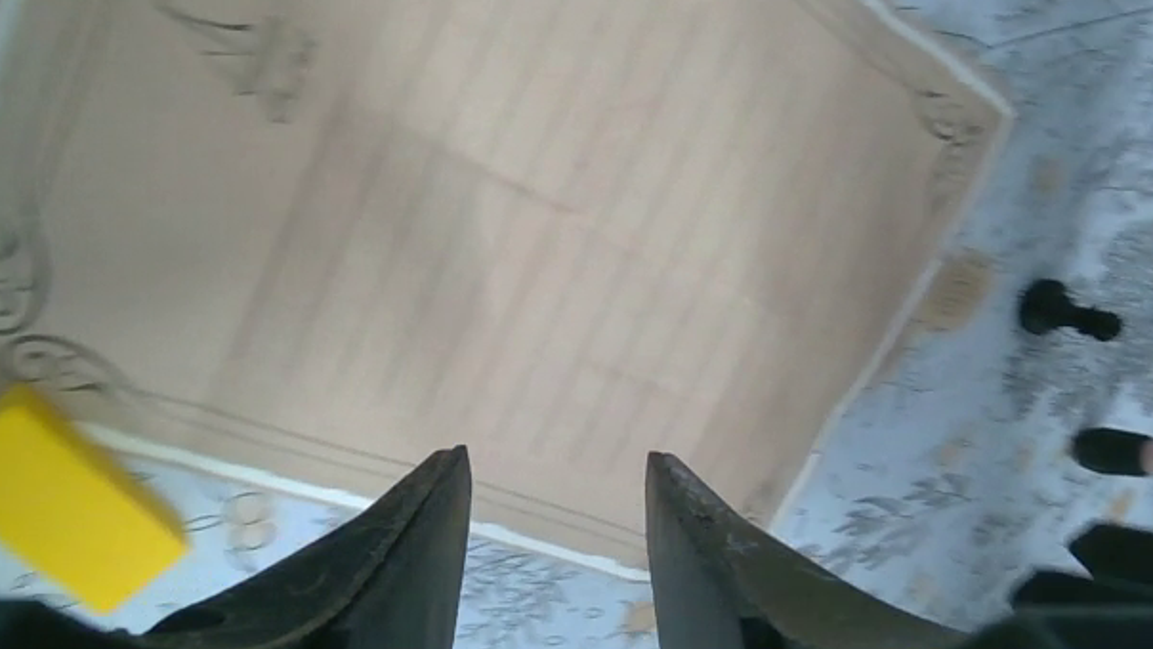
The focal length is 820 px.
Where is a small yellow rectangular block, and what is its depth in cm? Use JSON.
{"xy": [16, 472], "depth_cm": 16.7}
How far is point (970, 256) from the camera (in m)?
0.282
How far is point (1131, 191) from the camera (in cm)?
30.8
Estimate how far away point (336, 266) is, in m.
0.192
